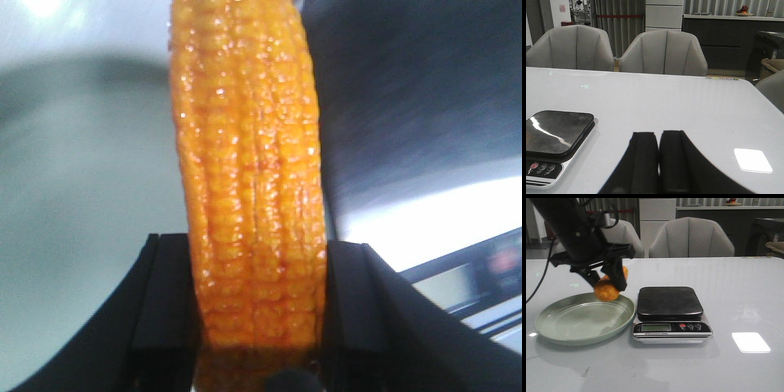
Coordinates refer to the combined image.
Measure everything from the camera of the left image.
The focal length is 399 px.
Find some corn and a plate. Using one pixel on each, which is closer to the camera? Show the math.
Corn: pixel (253, 188), depth: about 9.2 cm
Plate: pixel (74, 205), depth: about 18.2 cm
Compare the depths: 9.2 < 18.2
Closer to the camera: corn
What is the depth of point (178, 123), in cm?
9.4
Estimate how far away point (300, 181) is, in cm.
9.5
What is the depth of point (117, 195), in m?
0.186
